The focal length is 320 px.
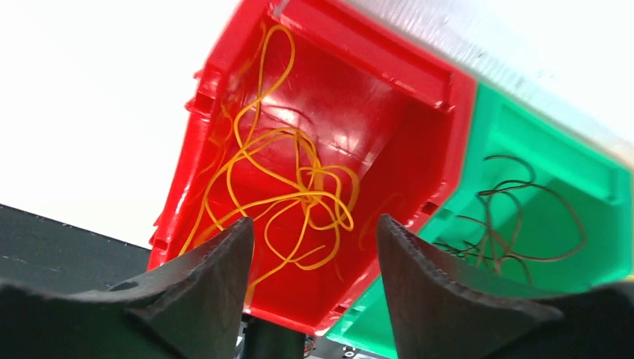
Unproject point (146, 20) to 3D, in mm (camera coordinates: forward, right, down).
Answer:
(185, -99, -94)

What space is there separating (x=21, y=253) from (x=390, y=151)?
0.346 m

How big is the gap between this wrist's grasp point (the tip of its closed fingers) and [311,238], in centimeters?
10.6

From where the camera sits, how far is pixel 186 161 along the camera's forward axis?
0.146 meters

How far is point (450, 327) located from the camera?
0.217 feet

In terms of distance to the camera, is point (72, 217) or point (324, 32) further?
point (72, 217)

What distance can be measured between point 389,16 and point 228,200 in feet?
0.501

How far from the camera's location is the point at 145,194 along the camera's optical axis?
254 millimetres

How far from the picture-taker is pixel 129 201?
0.259m

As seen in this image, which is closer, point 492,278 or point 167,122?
point 492,278

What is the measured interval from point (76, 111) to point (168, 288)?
0.693 ft

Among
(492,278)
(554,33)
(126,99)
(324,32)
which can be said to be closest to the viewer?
(492,278)

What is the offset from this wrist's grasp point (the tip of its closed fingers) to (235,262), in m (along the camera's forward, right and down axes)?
(-0.039, -0.027, 0.010)

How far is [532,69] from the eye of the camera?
19.4 centimetres

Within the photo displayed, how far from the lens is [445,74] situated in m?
0.162

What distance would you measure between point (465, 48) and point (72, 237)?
34.3 cm

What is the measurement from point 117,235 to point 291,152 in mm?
180

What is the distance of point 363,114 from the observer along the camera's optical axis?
20.9 cm

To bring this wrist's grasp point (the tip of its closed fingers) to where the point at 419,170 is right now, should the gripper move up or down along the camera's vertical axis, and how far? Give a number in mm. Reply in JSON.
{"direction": "up", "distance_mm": 24}

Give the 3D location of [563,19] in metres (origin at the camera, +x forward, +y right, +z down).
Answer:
(0.178, 0.137, -0.091)

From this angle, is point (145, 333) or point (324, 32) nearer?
point (145, 333)

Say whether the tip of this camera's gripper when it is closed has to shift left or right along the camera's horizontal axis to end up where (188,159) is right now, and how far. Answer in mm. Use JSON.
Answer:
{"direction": "left", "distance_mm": 57}

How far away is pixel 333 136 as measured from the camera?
218 millimetres

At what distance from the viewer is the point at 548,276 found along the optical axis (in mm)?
204

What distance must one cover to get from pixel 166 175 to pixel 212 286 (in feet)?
0.595

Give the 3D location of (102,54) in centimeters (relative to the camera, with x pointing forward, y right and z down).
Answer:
(19.7, -13.2, -7.8)

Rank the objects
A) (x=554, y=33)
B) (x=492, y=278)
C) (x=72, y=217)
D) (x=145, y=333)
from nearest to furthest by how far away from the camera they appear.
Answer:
(x=145, y=333)
(x=492, y=278)
(x=554, y=33)
(x=72, y=217)
